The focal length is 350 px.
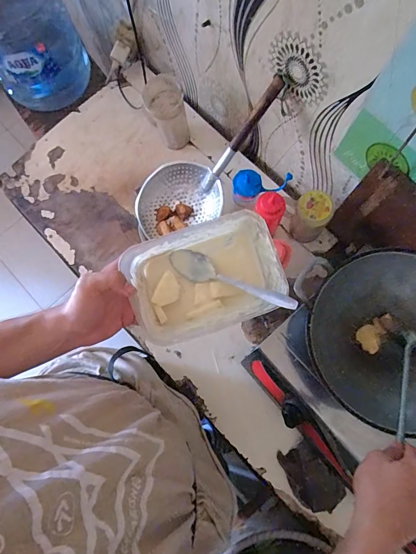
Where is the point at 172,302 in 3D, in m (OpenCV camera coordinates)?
(-0.045, 0.032, 0.447)

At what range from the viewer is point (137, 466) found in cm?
31.1

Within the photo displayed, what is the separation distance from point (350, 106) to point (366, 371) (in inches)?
18.22

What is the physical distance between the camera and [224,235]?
1.518 feet

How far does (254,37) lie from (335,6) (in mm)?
178

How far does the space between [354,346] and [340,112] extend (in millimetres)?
421

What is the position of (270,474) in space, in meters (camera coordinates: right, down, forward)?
(0.131, 0.415, 0.742)

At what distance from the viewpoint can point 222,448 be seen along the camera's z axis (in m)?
1.271

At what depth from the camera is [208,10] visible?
63.9cm

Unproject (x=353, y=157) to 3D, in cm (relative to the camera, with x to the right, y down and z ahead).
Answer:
(26.1, -21.6, 63.4)

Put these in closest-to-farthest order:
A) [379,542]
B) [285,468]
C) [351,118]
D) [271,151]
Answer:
1. [379,542]
2. [351,118]
3. [285,468]
4. [271,151]

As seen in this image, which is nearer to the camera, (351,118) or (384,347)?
(351,118)

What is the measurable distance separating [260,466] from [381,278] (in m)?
0.462

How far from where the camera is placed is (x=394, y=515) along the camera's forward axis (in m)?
0.362

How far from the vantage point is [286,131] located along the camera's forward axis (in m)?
0.729

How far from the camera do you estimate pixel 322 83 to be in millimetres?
564

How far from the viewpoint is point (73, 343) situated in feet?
1.353

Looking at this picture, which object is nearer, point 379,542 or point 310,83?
point 379,542

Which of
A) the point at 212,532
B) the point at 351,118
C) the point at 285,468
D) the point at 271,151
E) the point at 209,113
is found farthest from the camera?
the point at 209,113

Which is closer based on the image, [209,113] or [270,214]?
[270,214]

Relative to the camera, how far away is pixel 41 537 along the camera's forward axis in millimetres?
196

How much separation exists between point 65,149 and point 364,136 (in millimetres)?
718

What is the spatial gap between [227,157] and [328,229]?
0.293 metres
